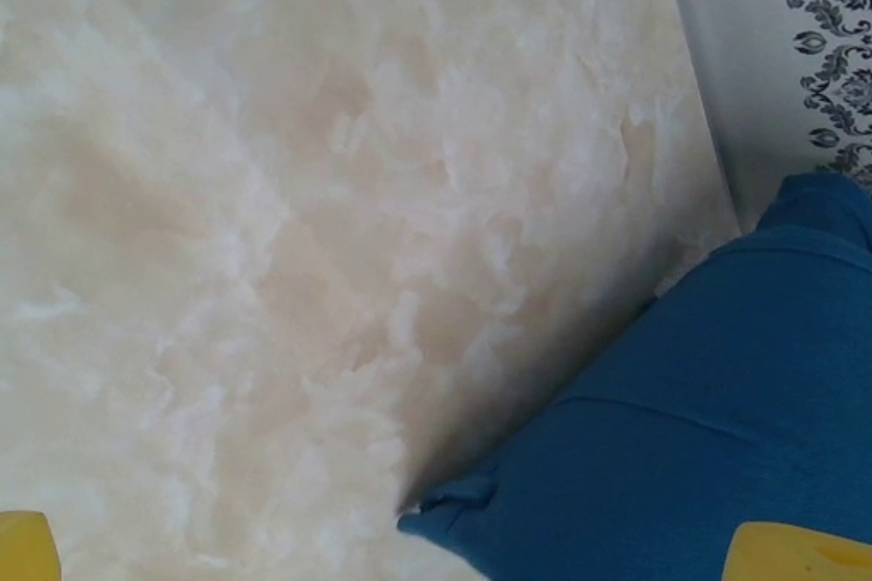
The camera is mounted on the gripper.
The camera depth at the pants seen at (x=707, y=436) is 27.1 cm.
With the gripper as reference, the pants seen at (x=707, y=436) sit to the right.
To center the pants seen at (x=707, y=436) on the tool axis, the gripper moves 12.8 cm to the right and 9.5 cm down.
